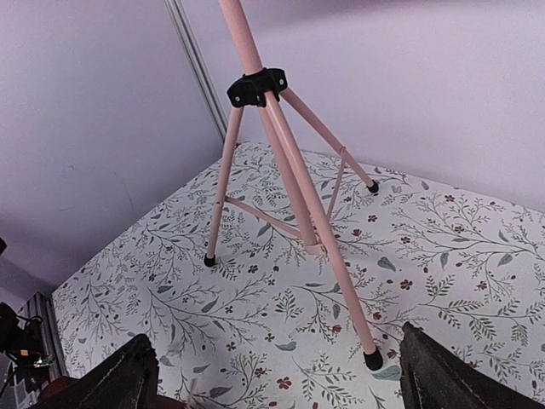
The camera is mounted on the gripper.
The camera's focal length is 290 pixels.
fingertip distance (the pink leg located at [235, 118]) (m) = 0.25
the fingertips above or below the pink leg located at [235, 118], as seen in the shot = below
